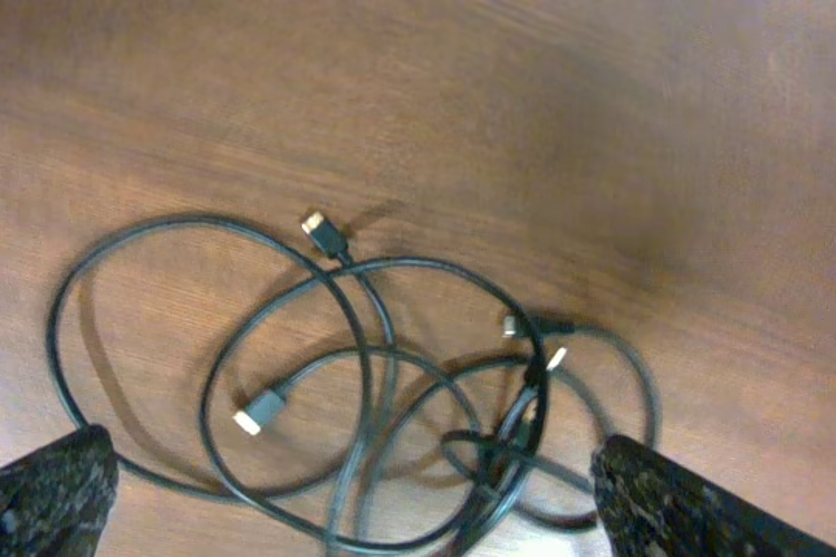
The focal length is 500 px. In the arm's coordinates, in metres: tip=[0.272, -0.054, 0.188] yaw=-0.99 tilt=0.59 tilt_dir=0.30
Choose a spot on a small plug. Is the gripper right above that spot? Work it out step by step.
Small plug: at (263, 409)
Spot straight below the gripper: (301, 374)
Error right in the picture ≈ -0.021 m
Error up in the picture ≈ -0.019 m
Picture right, in the arm's axes = (cos(yaw), sin(yaw)) = (cos(-0.99), sin(-0.99)) = (0.549, -0.836)
Picture up, in the arm's axes = (-sin(yaw), cos(yaw)) = (0.836, 0.549)
Move = error right · picture right + error up · picture up = -0.021 · (0.549, -0.836) + (-0.019) · (0.836, 0.549) = (-0.027, 0.007) m
Goal = tip + move = (0.272, -0.054) + (-0.027, 0.007) = (0.245, -0.047) m
Distance to move = √((-0.027)² + 0.007²) = 0.028 m
Lined up (within 0.02 m)? 0.028 ≥ 0.02, so no
